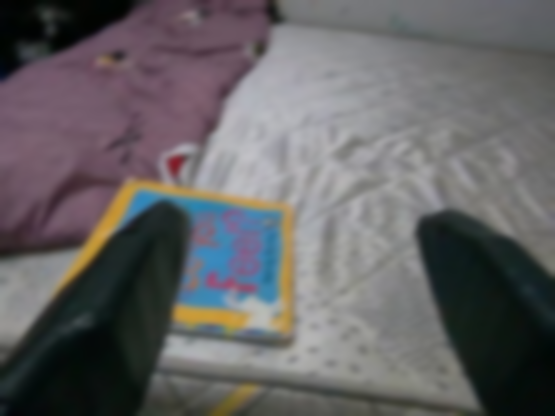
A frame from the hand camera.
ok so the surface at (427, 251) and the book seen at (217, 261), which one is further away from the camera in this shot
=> The book seen at (217, 261).
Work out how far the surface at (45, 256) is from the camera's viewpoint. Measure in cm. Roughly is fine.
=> About 32 cm.
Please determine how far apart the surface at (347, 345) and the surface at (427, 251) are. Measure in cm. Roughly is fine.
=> About 20 cm.
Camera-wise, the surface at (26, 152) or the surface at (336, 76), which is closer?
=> The surface at (26, 152).
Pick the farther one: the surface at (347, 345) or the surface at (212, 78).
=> The surface at (212, 78).
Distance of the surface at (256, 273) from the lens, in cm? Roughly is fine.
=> About 32 cm.
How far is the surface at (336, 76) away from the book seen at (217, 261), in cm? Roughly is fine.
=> About 66 cm.
